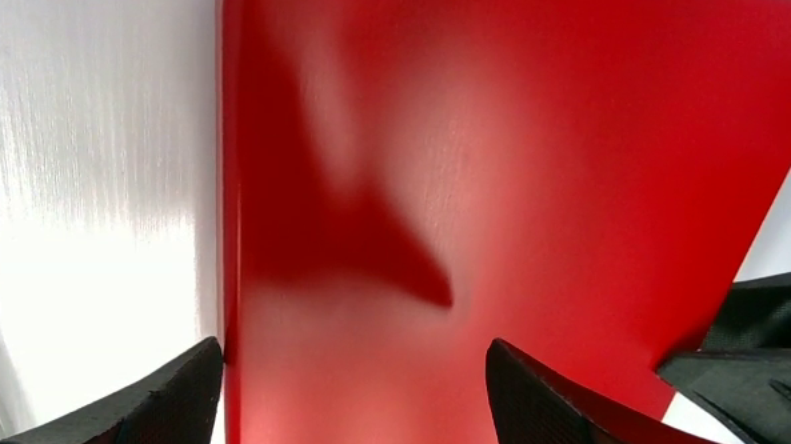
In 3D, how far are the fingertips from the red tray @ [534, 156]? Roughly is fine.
about 3in
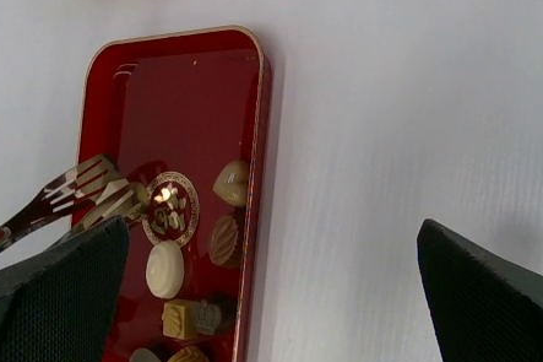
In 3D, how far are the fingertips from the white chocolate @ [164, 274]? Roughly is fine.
about 7in
